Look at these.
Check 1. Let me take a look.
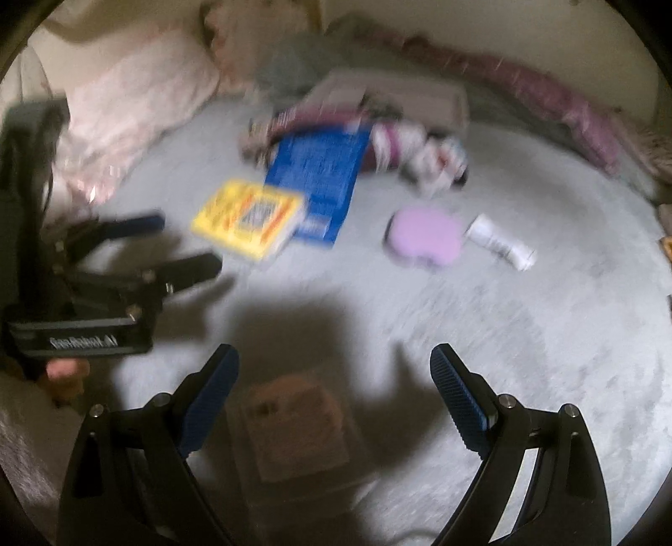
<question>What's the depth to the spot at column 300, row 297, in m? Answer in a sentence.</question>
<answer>The depth at the spot at column 300, row 297 is 0.19 m.</answer>
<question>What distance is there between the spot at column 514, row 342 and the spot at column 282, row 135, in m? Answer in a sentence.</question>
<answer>distance from the spot at column 514, row 342 to the spot at column 282, row 135 is roughly 0.31 m</answer>
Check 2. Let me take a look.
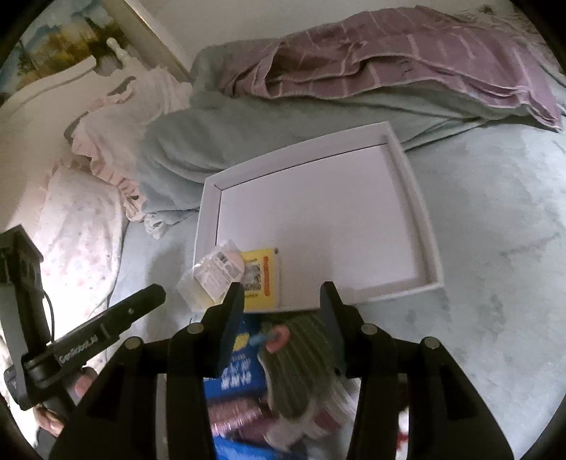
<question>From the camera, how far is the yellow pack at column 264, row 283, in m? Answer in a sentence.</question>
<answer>The depth of the yellow pack at column 264, row 283 is 0.23 m.</answer>
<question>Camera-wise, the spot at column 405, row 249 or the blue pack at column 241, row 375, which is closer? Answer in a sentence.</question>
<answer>Of the spot at column 405, row 249 and the blue pack at column 241, row 375, nearest the camera position is the blue pack at column 241, row 375.</answer>
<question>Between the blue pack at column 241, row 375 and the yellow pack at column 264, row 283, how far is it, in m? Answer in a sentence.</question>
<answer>Taking depth into account, the yellow pack at column 264, row 283 and the blue pack at column 241, row 375 are 0.10 m apart.</answer>
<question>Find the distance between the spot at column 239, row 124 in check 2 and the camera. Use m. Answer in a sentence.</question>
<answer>The range from the camera to the spot at column 239, row 124 in check 2 is 0.27 m.</answer>
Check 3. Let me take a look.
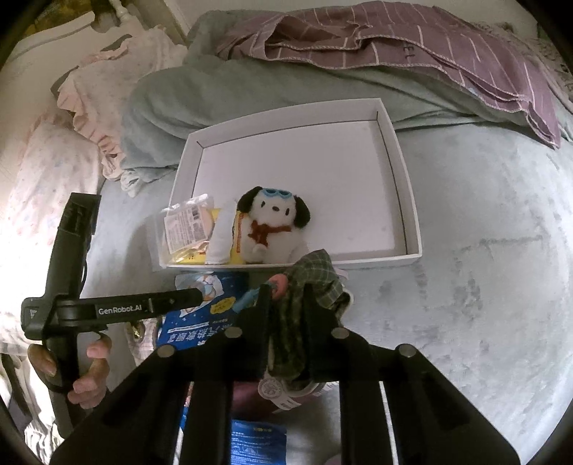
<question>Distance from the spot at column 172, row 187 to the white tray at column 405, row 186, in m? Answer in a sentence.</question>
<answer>From the white tray at column 405, row 186 to the spot at column 172, row 187 it is 0.36 m.</answer>
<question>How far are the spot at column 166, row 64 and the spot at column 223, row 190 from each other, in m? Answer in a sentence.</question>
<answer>The distance separating the spot at column 166, row 64 and the spot at column 223, row 190 is roughly 0.83 m.</answer>
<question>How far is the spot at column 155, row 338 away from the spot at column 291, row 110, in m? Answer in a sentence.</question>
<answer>The distance separating the spot at column 155, row 338 and the spot at column 291, row 110 is roughly 0.31 m.</answer>
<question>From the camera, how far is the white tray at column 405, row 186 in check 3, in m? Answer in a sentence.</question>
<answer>The estimated depth of the white tray at column 405, row 186 in check 3 from the camera is 0.18 m.</answer>
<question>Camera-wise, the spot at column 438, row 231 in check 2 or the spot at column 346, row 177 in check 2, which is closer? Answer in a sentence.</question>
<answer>Of the spot at column 438, row 231 in check 2 and the spot at column 346, row 177 in check 2, the one in front from the camera's view is the spot at column 438, row 231 in check 2.</answer>
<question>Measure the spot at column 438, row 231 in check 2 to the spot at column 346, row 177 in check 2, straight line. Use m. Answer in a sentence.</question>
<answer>The spot at column 438, row 231 in check 2 and the spot at column 346, row 177 in check 2 sit about 0.13 m from each other.</answer>
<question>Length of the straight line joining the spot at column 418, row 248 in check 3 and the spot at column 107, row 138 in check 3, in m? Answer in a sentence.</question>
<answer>A straight line from the spot at column 418, row 248 in check 3 to the spot at column 107, row 138 in check 3 would be 0.80 m long.</answer>
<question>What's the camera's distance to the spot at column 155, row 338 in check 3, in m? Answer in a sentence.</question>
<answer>From the lens, the spot at column 155, row 338 in check 3 is about 0.18 m away.</answer>
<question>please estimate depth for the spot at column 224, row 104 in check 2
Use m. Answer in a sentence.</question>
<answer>In camera coordinates, the spot at column 224, row 104 in check 2 has a depth of 0.30 m.</answer>
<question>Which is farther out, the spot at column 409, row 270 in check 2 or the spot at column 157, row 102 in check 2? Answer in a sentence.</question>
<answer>Of the spot at column 409, row 270 in check 2 and the spot at column 157, row 102 in check 2, the camera is farther from the spot at column 157, row 102 in check 2.</answer>
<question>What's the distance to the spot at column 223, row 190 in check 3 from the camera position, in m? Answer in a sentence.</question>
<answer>Relative to the camera, the spot at column 223, row 190 in check 3 sits at a depth of 0.27 m.</answer>
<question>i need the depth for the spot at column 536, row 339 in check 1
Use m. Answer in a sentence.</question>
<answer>Along the camera's viewing axis, the spot at column 536, row 339 in check 1 is 0.15 m out.</answer>
